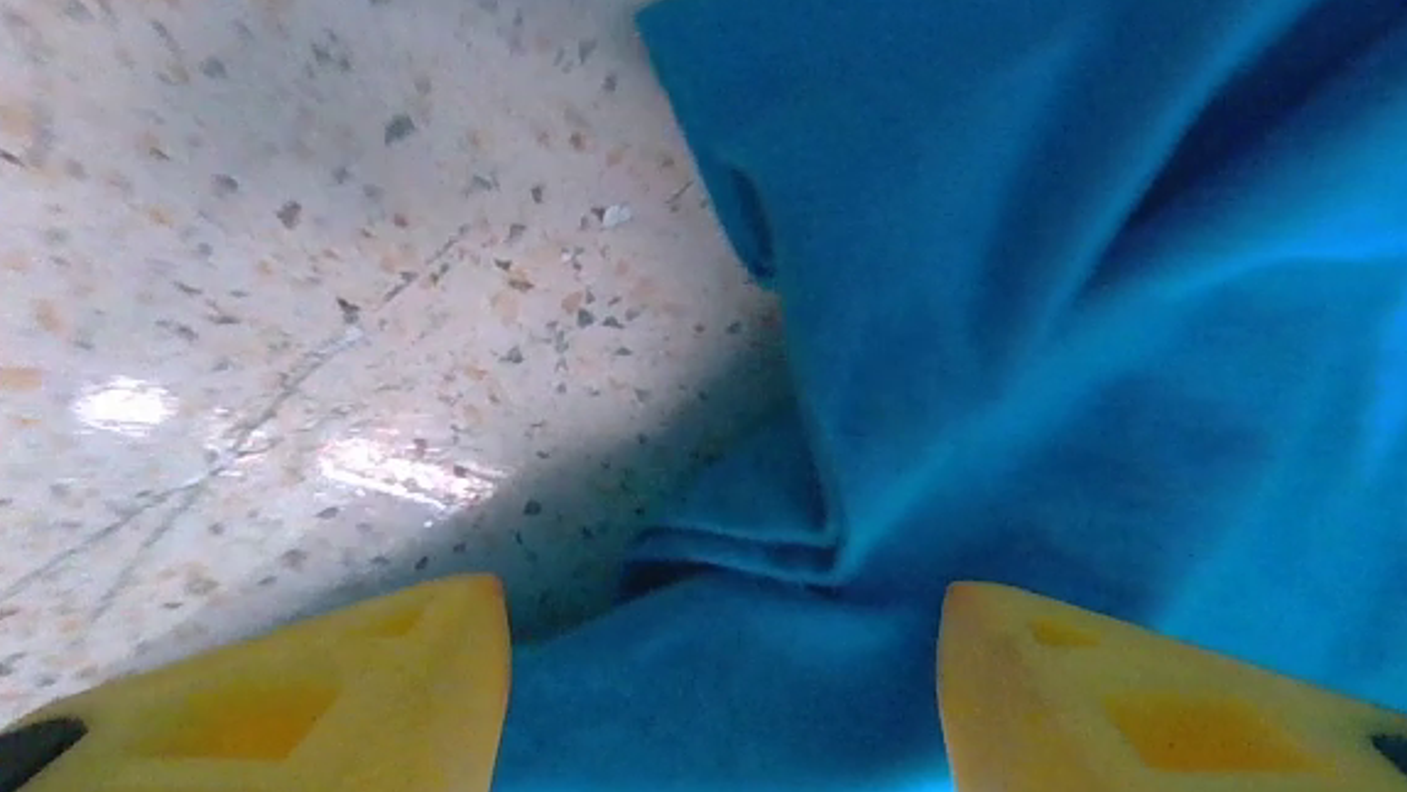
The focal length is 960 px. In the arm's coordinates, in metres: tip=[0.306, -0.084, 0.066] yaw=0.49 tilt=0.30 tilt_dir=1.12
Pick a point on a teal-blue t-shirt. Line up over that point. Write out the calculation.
Teal-blue t-shirt: pixel (1101, 258)
Spot straight below the gripper: (632, 397)
Offset right in the image ≈ 0.061 m
Offset up in the image ≈ 0.024 m
Image right, in the arm's axes = (cos(yaw), sin(yaw)) = (cos(0.49), sin(0.49)) = (0.882, 0.471)
Image up, in the arm's axes = (-sin(yaw), cos(yaw)) = (-0.471, 0.882)
Move = offset right * image right + offset up * image up = 0.061 * (0.882, 0.471) + 0.024 * (-0.471, 0.882) = (0.042, 0.050) m
New position = tip + move = (0.306, -0.084) + (0.042, 0.050) = (0.348, -0.034) m
Length of the move = sqrt(0.042^2 + 0.050^2) = 0.065 m
Lined up before moving (within 0.02 m)? 0.065 >= 0.02, so no
